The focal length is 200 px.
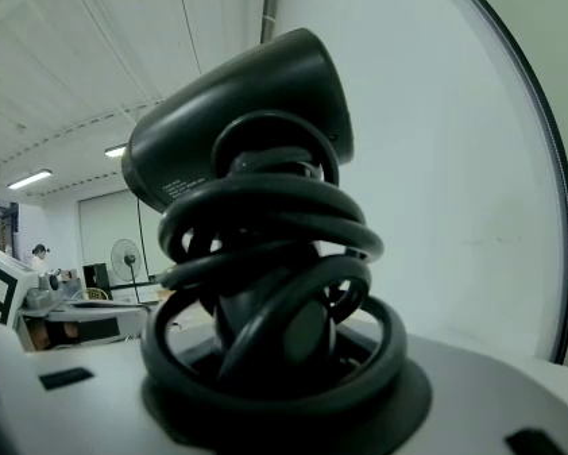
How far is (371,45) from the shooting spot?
1.317 feet

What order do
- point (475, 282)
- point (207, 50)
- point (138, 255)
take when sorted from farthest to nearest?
point (138, 255) → point (207, 50) → point (475, 282)

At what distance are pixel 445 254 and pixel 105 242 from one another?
5.64 m

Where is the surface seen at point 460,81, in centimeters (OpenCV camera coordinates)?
(30.2, -24.5, 22.9)

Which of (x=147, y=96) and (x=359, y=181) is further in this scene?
(x=147, y=96)

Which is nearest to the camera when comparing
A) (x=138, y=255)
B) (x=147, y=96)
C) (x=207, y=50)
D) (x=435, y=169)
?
(x=435, y=169)

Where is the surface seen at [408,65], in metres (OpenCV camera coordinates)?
(0.269, -0.349, 0.323)

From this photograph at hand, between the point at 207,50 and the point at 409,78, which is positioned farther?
the point at 207,50

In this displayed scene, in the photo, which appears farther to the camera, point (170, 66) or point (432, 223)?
point (170, 66)

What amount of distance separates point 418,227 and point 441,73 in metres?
0.33

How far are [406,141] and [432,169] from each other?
0.10 m

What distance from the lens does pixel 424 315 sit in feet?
1.43

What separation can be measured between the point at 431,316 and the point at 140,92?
10.065 feet

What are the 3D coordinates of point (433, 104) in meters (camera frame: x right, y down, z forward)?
(0.292, -0.236, 0.301)

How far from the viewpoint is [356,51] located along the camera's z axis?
1.540 ft

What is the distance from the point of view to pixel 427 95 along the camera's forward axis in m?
0.31

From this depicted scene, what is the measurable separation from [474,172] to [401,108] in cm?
23.0

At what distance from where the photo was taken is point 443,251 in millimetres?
364

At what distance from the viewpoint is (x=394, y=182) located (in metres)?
0.48

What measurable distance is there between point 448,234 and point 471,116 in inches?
8.90

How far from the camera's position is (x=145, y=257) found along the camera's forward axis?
13.161ft

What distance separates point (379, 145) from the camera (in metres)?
0.50

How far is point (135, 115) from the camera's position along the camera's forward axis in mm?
2124
